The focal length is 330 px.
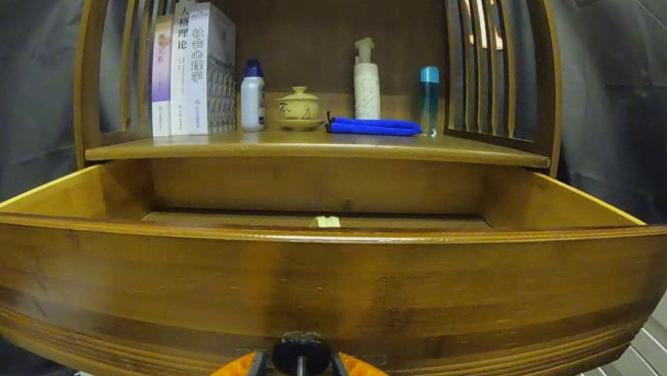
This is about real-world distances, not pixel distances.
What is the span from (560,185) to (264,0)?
25.51 inches

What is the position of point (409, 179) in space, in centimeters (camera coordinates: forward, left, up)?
(44.4, -10.2, 1.5)

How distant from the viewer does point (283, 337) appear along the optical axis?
0.446ft

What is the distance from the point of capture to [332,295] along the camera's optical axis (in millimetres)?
134

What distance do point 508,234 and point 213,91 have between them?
0.491 m

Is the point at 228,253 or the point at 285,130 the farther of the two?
the point at 285,130

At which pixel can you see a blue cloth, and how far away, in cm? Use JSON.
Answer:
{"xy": [373, 127], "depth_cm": 49.8}

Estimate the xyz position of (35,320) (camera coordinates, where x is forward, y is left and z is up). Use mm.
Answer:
(133, 191, -94)

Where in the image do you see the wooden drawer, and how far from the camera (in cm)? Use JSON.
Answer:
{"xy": [310, 286], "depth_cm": 13.3}

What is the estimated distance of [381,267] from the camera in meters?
0.133

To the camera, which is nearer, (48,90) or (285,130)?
(285,130)

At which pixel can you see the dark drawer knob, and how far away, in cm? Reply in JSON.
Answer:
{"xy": [301, 347], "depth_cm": 13.1}

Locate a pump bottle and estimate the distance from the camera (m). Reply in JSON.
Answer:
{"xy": [366, 82], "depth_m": 0.558}

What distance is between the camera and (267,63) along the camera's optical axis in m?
0.621

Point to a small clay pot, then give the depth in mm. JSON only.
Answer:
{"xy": [298, 108], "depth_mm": 528}

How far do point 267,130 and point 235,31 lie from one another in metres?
0.260

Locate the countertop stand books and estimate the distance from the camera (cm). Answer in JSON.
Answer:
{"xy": [192, 72], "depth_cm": 44.8}

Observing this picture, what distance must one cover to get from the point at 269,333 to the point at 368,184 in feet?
1.071

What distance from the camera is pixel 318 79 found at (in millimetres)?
635

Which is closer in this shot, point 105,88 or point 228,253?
point 228,253

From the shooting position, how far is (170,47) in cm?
44.3

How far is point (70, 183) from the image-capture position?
251 mm

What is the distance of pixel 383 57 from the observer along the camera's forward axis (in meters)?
0.630
